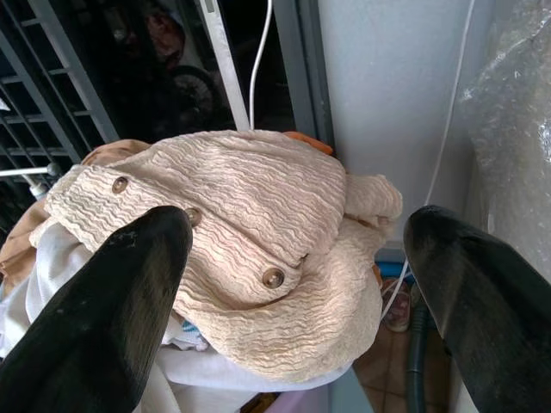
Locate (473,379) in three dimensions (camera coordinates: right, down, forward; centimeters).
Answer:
(3.9, 3.6, 7.2)

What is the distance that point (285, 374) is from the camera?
19.7cm

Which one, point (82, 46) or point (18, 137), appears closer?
point (82, 46)

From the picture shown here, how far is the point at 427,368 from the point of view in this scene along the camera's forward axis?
2.779 feet

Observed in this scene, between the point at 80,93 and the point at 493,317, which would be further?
the point at 80,93

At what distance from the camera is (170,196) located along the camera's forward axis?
209 mm

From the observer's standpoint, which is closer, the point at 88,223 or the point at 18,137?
the point at 88,223

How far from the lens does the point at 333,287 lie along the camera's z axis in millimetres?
208

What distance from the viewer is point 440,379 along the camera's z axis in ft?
2.727

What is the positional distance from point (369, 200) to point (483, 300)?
0.636 feet

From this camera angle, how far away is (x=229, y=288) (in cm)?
19.8

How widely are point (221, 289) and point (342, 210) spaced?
0.297ft

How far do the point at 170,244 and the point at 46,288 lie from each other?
15.4 cm

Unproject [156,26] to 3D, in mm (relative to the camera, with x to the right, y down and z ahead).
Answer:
(-382, -547, 1058)

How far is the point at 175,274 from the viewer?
9.3cm

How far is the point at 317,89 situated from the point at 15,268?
68.7 centimetres

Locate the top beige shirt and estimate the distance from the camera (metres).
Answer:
(250,259), 0.195 metres

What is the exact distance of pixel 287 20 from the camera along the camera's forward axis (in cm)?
73.8
